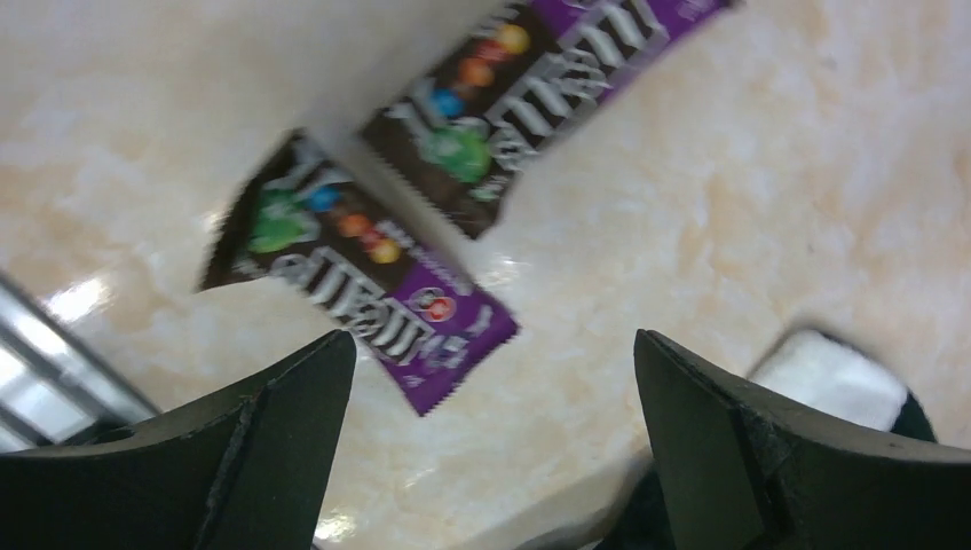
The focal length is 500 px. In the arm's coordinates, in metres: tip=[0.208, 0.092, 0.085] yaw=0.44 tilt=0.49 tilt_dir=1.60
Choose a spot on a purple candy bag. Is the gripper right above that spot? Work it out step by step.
Purple candy bag: pixel (312, 234)
Going straight down, the gripper lands at: (457, 251)
Offset right in the image ≈ -0.054 m
Offset up in the image ≈ 0.023 m
Image right, in the arm's axes = (cos(yaw), sin(yaw)) = (cos(0.44), sin(0.44)) = (0.905, 0.426)
Image up, in the arm's axes = (-sin(yaw), cos(yaw)) = (-0.426, 0.905)
Move = offset right × image right + offset up × image up = -0.054 × (0.905, 0.426) + 0.023 × (-0.426, 0.905) = (-0.059, -0.002) m
Goal = tip + move = (0.208, 0.092) + (-0.059, -0.002) = (0.149, 0.090) m
Length of the move = √((-0.059)² + (-0.002)²) = 0.059 m
Lined up (within 0.02 m)? 0.059 ≥ 0.02, so no
